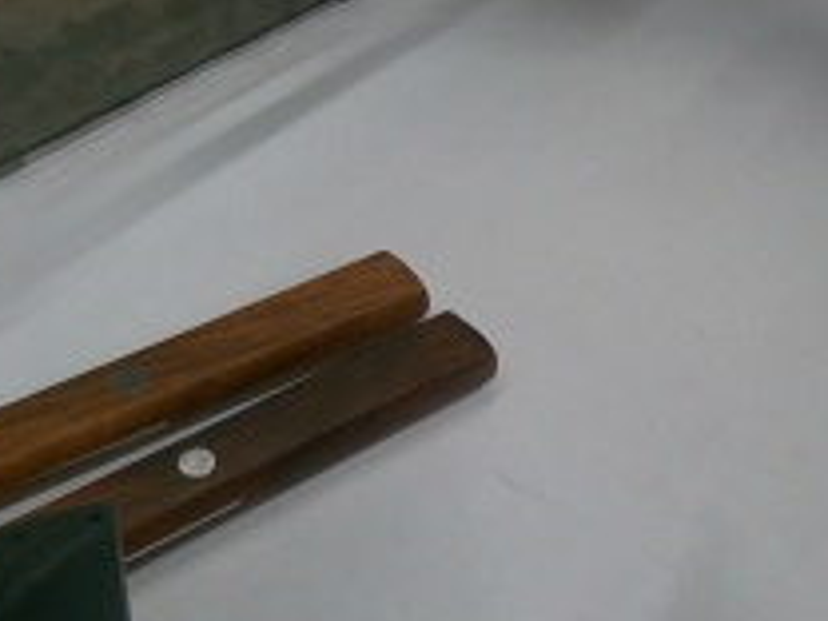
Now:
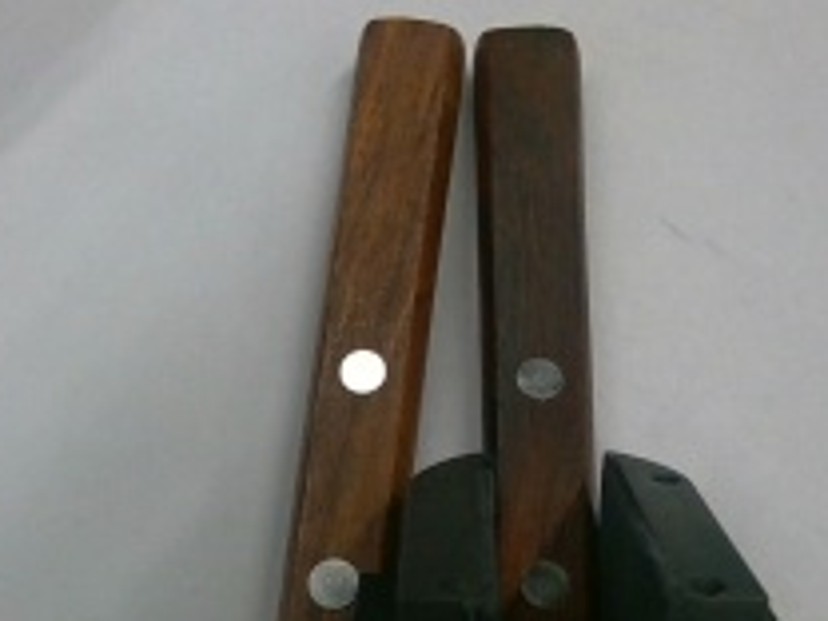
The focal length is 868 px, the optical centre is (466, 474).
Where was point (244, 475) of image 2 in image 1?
out of view
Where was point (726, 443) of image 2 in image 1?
out of view
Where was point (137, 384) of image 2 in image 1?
hidden
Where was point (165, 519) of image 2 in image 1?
out of view
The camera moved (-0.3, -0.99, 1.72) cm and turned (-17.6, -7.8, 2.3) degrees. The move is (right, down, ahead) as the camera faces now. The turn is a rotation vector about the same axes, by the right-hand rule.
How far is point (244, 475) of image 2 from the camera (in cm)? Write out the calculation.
In image 1: out of view, so can't triangulate
Depth ≈ 11.7 cm
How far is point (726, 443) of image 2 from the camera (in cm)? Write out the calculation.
In image 1: out of view, so can't triangulate
Depth ≈ 12.1 cm
